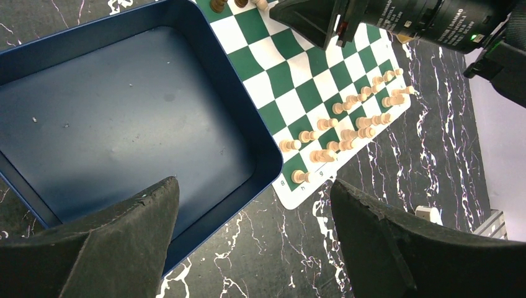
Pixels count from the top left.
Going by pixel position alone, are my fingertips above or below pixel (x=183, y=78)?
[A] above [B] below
B
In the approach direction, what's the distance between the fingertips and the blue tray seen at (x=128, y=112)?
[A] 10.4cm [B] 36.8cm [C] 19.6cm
A
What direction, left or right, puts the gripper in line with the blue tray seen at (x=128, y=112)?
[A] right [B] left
B
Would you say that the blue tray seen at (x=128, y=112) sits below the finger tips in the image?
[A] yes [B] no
B
